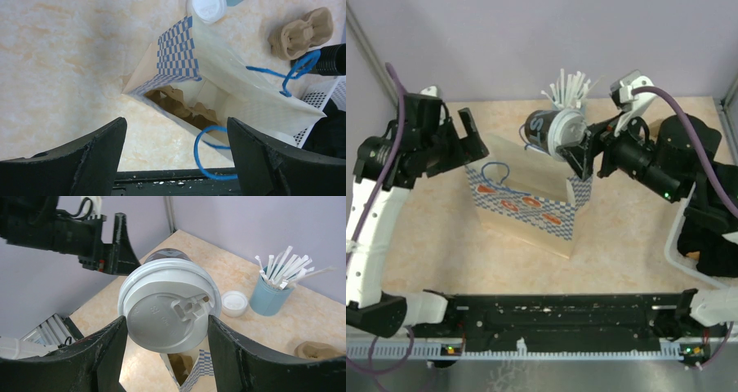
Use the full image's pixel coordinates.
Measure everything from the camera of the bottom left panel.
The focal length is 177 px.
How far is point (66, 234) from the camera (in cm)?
26.2
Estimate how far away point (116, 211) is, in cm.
72.1
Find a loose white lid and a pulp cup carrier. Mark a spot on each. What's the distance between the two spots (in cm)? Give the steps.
Loose white lid: at (233, 303), depth ~ 62.6 cm
Pulp cup carrier: at (318, 350), depth ~ 48.2 cm
Gap across the image ~ 22.6 cm
Depth gap = 62.6 - 48.2 = 14.4 cm
Total distance = sqrt(gap across the image**2 + depth gap**2) = sqrt(22.6**2 + 14.4**2) = 26.8 cm
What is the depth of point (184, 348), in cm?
15.4
